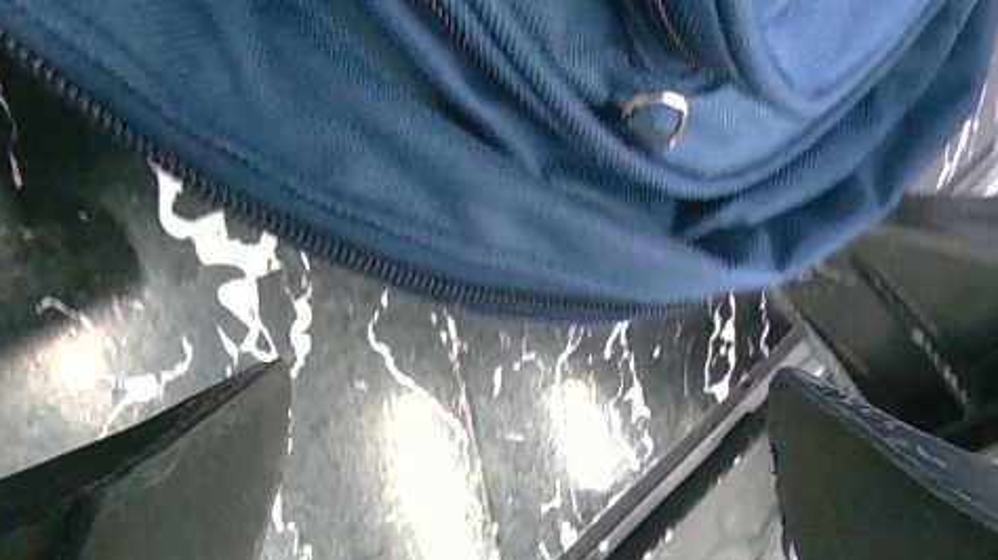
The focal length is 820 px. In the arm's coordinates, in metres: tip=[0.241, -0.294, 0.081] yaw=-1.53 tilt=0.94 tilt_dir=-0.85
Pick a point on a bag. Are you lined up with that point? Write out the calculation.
Bag: at (470, 26)
Spot straight below the gripper: (310, 289)
Gap right in the picture: about -0.009 m, after correcting for the viewing angle (in raw pixels, the point is right of the landing spot)
Gap up in the picture: about 0.062 m
Picture right, in the arm's axes = (cos(yaw), sin(yaw)) = (cos(-1.53), sin(-1.53)) = (0.041, -0.999)
Picture up, in the arm's axes = (-sin(yaw), cos(yaw)) = (0.999, 0.041)
Move = gap right * picture right + gap up * picture up = -0.009 * (0.041, -0.999) + 0.062 * (0.999, 0.041) = (0.062, 0.012) m
Target = tip + move = (0.241, -0.294) + (0.062, 0.012) = (0.303, -0.282) m
Length of the move = sqrt(0.062^2 + 0.012^2) = 0.063 m
Lined up (within 0.02 m)? 0.063 >= 0.02, so no
